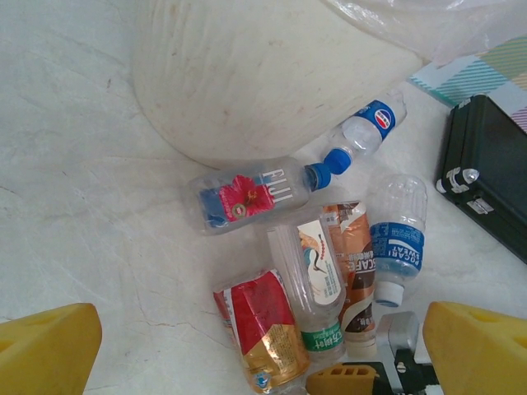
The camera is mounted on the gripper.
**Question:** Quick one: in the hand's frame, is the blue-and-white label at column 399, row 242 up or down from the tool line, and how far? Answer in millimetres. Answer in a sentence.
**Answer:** Move the gripper 130 millimeters down.

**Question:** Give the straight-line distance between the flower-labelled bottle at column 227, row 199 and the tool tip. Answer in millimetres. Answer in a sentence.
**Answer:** That's about 205 millimeters.

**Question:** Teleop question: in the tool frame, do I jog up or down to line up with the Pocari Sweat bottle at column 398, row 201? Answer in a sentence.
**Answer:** It's down in the gripper's frame.

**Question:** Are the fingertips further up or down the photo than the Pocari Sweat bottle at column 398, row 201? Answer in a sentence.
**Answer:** In the photo, the fingertips appear further down.

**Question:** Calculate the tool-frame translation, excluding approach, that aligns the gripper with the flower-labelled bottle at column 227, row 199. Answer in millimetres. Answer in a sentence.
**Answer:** You'd move 28 millimeters left and 57 millimeters down.

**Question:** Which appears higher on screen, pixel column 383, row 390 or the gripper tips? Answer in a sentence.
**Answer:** The gripper tips are higher in the photo.

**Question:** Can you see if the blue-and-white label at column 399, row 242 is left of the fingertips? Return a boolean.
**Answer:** false

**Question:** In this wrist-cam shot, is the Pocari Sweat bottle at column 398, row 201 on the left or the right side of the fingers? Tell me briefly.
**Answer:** Looks like right.

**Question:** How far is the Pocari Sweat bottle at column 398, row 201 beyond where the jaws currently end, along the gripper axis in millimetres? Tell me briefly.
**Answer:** 282 millimeters ahead.

